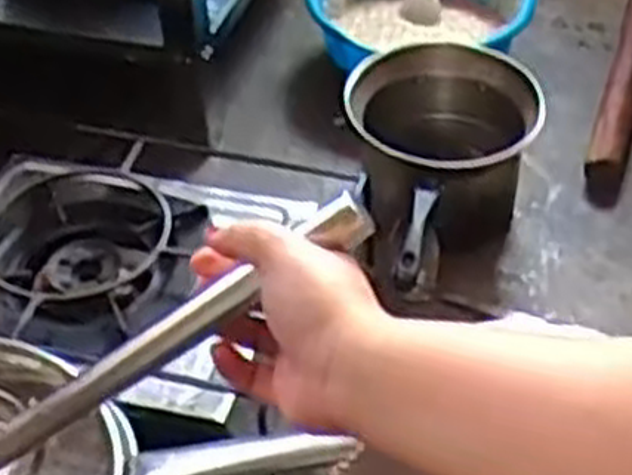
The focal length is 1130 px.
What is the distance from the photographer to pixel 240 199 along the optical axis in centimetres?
115.4

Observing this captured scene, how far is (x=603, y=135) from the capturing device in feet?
4.402

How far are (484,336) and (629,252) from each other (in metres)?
0.791

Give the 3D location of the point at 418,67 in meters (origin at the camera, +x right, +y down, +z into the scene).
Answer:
(0.117, -0.194, 1.280)

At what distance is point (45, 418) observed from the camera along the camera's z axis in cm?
59.8

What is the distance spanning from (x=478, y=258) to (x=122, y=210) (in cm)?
38.0

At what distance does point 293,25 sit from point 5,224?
2.070ft

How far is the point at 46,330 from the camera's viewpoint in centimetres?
101.2

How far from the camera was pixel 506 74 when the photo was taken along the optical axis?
1.241 m

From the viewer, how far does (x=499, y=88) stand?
1260mm

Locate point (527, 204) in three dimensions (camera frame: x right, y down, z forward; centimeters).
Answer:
(24.7, -3.8, 130.7)

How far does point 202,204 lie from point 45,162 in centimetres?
18.9

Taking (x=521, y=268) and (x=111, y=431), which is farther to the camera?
(x=521, y=268)

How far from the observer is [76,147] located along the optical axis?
1.185 meters

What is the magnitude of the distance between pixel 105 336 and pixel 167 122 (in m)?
0.447

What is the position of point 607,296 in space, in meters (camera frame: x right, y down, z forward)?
(0.311, 0.063, 1.195)

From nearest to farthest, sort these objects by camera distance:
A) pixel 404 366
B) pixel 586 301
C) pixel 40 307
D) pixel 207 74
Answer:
pixel 404 366
pixel 40 307
pixel 586 301
pixel 207 74

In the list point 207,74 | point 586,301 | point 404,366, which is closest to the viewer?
point 404,366

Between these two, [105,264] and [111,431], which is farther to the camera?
[105,264]

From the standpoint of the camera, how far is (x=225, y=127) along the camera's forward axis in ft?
4.414

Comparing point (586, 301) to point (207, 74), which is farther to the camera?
point (207, 74)

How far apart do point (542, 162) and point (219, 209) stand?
0.422 meters

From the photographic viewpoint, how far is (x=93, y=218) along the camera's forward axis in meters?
1.133
